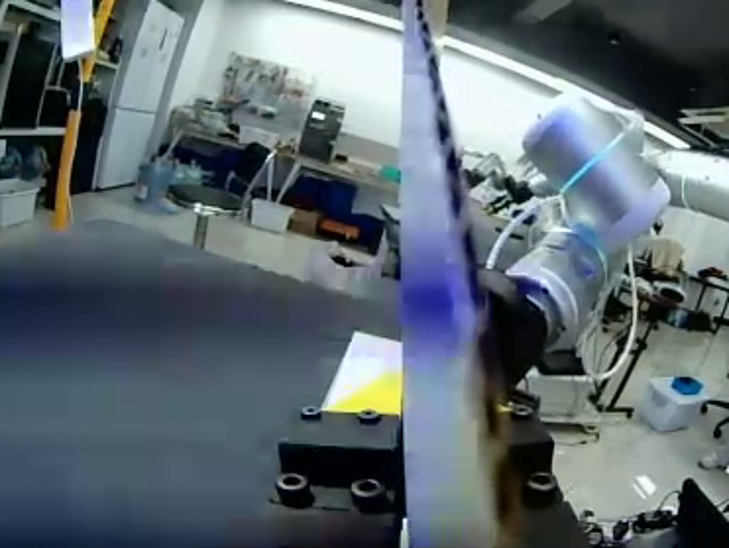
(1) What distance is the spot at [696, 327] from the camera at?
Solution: 476.2 centimeters
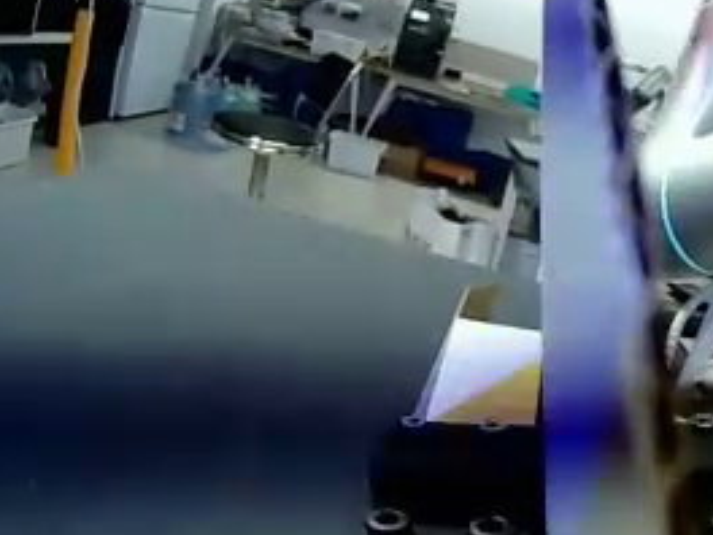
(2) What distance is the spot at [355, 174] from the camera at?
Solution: 410.4 centimeters
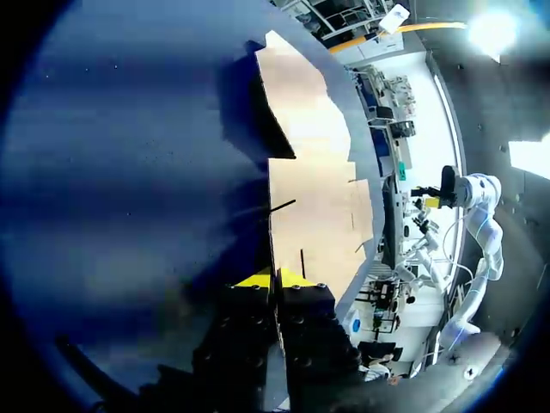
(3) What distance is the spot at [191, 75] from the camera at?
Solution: 10.4 centimeters
